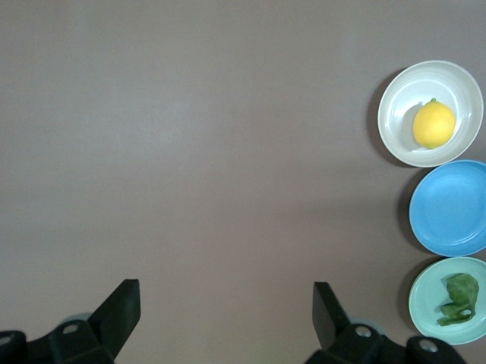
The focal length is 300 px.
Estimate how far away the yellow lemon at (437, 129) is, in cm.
55.7
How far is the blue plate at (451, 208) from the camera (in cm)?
62.6
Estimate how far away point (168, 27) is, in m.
0.56
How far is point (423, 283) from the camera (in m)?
0.62
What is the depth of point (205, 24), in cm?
55.4
